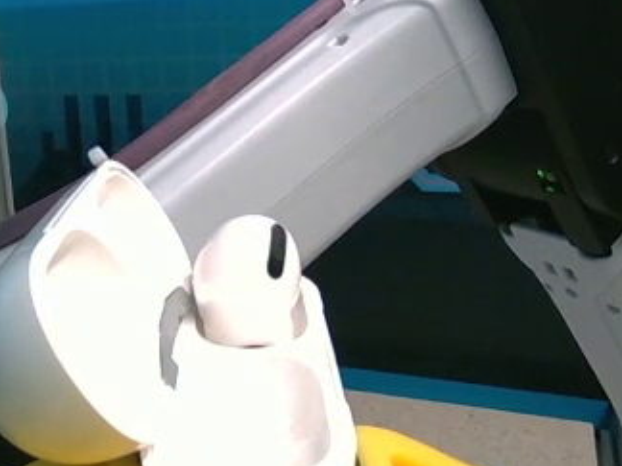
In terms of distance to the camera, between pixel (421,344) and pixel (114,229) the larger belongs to pixel (421,344).
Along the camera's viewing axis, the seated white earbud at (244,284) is 9.0 cm out.
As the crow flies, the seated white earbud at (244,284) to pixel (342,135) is 14.0 cm.
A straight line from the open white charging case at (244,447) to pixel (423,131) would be 17.8 cm long.
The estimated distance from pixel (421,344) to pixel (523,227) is 51.3 cm.
